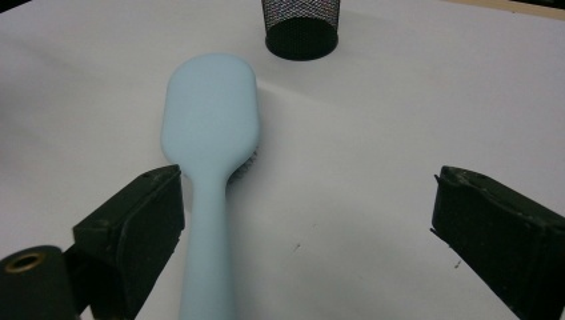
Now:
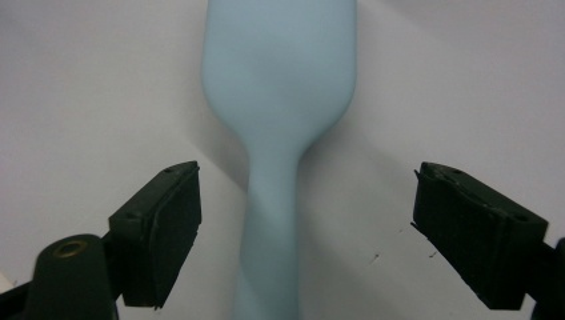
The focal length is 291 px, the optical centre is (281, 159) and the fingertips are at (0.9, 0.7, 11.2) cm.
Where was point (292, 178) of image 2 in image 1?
[221, 193]
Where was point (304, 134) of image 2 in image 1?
[227, 163]
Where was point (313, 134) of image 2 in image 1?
[235, 161]
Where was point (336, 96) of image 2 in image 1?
[248, 136]
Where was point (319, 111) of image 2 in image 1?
[236, 147]
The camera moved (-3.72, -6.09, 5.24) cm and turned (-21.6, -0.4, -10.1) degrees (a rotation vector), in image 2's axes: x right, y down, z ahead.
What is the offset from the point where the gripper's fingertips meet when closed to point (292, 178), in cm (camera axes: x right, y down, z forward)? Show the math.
Match in image 1: (221, 193)
Lens distortion: small
Without the rotation = (221, 193) rotated by (21.6, 0.4, 10.1) degrees = (226, 70)
Disparity in y = 70 - 178 = -108 px
Pixels from centre = 70 - 159 = -89 px
Depth = (focal length * move down - pixels from centre * move ahead) / disparity = (291 * (-6.09) - (-89) * 5.24) / (-108) = (-1772.19 - (-466.36)) / (-108) = -1305.83 / (-108) = 12.1 cm
Right of the camera = (x - centre x) * depth / focal length = (292 - 281) * 12.1 / 291 = 0.5 cm
Down from the camera = (y - centre y) * depth / focal length = (178 - 159) * 12.1 / 291 = 0.8 cm
From the fingertips = (right, down, depth) - fingertips = (0.5, 0.8, 12.1) - (0.9, 0.7, 11.2) = (-0.4, 0.1, 0.9) cm
If I closed now, would that point be between the fingertips? maybe
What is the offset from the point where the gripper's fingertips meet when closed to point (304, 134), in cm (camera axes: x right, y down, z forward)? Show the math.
Match in image 1: (227, 163)
Lens distortion: small
Without the rotation = (227, 163) rotated by (21.6, 0.4, 10.1) degrees = (235, 39)
Disparity in y = 39 - 134 = -95 px
Pixels from centre = 39 - 159 = -120 px
Depth = (focal length * move down - pixels from centre * move ahead) / disparity = (291 * (-6.09) - (-120) * 5.24) / (-95) = (-1772.19 - (-628.8)) / (-95) = -1143.39 / (-95) = 12.0 cm
Right of the camera = (x - centre x) * depth / focal length = (304 - 281) * 12.0 / 291 = 0.9 cm
Down from the camera = (y - centre y) * depth / focal length = (134 - 159) * 12.0 / 291 = -1.0 cm
From the fingertips = (right, down, depth) - fingertips = (0.9, -1.0, 12.0) - (0.9, 0.7, 11.2) = (0.0, -1.7, 0.8) cm
If I closed now, would that point be between the fingertips? maybe
